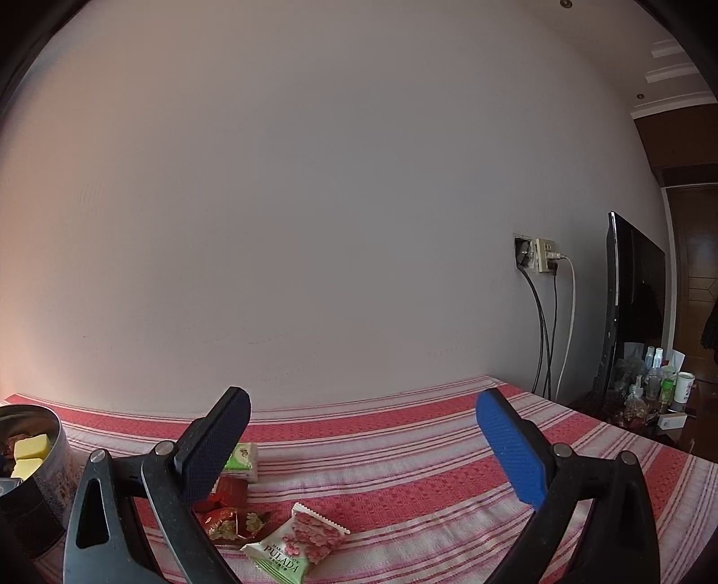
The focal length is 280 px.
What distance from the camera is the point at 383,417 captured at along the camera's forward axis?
399 millimetres

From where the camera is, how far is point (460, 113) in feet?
1.608

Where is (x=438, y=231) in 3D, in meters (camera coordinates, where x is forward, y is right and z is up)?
(0.492, 0.143, 0.146)

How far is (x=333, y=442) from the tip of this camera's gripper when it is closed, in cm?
24.6

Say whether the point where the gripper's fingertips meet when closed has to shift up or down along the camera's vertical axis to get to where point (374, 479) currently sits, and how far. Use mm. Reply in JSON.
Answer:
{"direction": "down", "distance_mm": 143}

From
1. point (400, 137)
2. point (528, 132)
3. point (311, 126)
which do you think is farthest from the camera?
point (528, 132)

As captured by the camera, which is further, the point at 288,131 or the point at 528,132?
the point at 528,132

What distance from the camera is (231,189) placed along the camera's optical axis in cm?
37.3

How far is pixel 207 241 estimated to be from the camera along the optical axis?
0.371 m

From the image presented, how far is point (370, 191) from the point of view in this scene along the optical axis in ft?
1.455

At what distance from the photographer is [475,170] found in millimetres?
510

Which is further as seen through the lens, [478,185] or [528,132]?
[528,132]

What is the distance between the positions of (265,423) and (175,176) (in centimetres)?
42.2

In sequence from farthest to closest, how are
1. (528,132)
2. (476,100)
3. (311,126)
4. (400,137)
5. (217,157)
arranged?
1. (528,132)
2. (476,100)
3. (400,137)
4. (311,126)
5. (217,157)

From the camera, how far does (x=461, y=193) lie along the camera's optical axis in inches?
19.82

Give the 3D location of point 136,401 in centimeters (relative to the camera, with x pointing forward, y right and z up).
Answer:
(34.9, -39.9, -16.4)

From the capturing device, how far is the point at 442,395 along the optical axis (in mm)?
471

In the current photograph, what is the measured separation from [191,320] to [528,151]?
0.877 meters

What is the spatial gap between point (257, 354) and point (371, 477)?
25.9 centimetres

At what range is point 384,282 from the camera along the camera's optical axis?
1.533 ft

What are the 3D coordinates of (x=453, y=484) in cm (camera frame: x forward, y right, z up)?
(23.1, 9.4, -18.0)

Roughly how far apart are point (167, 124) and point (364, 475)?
61.6cm

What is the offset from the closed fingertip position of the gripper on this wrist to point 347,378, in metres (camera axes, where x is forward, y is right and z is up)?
(0.335, -0.026, -0.081)

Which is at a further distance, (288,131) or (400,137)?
(400,137)

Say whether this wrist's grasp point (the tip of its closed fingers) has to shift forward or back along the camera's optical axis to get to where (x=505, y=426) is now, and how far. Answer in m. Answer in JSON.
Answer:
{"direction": "back", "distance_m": 0.053}

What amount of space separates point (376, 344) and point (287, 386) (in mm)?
167

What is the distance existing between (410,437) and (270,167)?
1.488 feet
